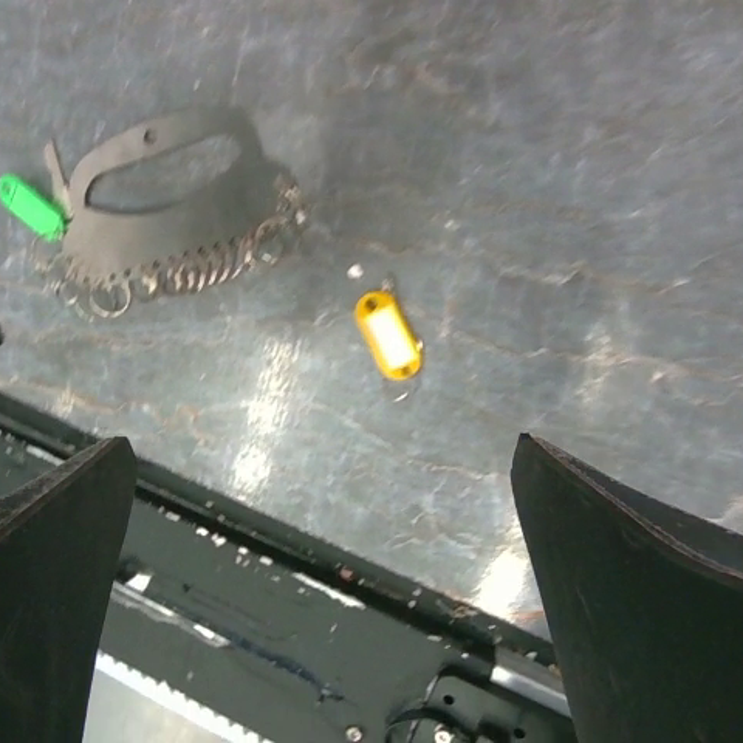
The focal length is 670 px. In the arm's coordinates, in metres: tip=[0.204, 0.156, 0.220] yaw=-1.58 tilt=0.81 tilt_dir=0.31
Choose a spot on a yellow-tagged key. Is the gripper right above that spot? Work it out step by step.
Yellow-tagged key: pixel (393, 344)
Spot straight below the gripper: (450, 358)
Error right in the image ≈ -0.028 m
Error up in the image ≈ 0.008 m
Image right, in the arm's axes = (cos(yaw), sin(yaw)) = (cos(-1.58), sin(-1.58)) = (-0.009, -1.000)
Image up, in the arm's axes = (-sin(yaw), cos(yaw)) = (1.000, -0.009)
Move = error right × image right + error up × image up = -0.028 × (-0.009, -1.000) + 0.008 × (1.000, -0.009) = (0.008, 0.028) m
Target = tip + move = (0.204, 0.156) + (0.008, 0.028) = (0.212, 0.184) m
Distance to move = √(0.008² + 0.028²) = 0.029 m
Lined up (within 0.02 m)? 0.029 ≥ 0.02, so no
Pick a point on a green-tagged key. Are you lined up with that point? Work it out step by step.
Green-tagged key: pixel (25, 202)
Spot straight below the gripper: (450, 358)
Error right in the image ≈ -0.252 m
Error up in the image ≈ 0.091 m
Image right, in the arm's axes = (cos(yaw), sin(yaw)) = (cos(-1.58), sin(-1.58)) = (-0.009, -1.000)
Image up, in the arm's axes = (-sin(yaw), cos(yaw)) = (1.000, -0.009)
Move = error right × image right + error up × image up = -0.252 × (-0.009, -1.000) + 0.091 × (1.000, -0.009) = (0.093, 0.251) m
Target = tip + move = (0.204, 0.156) + (0.093, 0.251) = (0.297, 0.407) m
Distance to move = √(0.093² + 0.251²) = 0.268 m
Lined up (within 0.02 m)? 0.268 ≥ 0.02, so no
